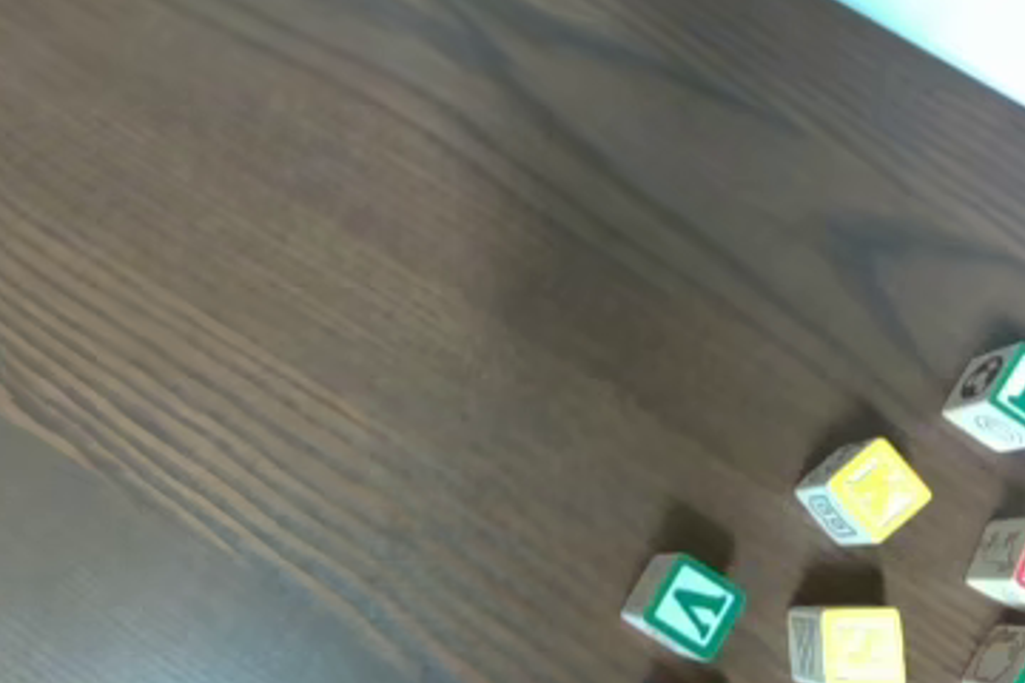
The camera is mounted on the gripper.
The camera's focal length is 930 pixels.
Prompt: How far off is the green-edged cube at (684, 607) from whoever took this picture? Reply in plain English.
Response: Roughly 34.5 cm.

Prompt: Is the green-edged cube at (684, 607)'s width bigger than 6 cm?
Response: nope

Prompt: Can you estimate how wide the yellow block at (878, 490) actually is? Reply in plain English.
Response: 2.9 cm wide.

